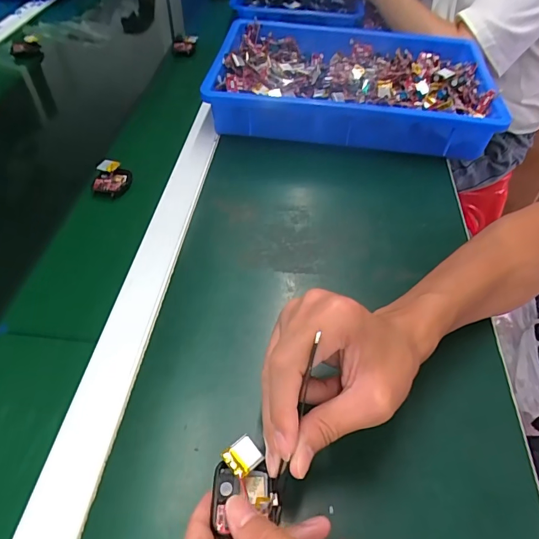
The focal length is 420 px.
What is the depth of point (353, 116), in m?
0.571
